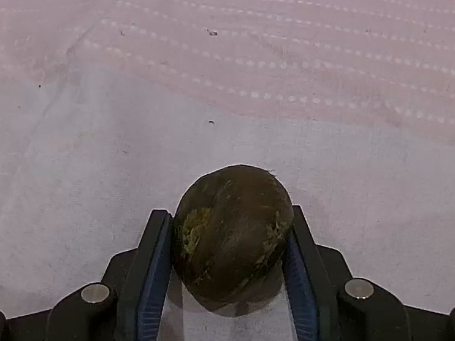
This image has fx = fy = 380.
width (the dark fruit): 4.0cm
camera proximity the cloth vs the dark fruit: the dark fruit
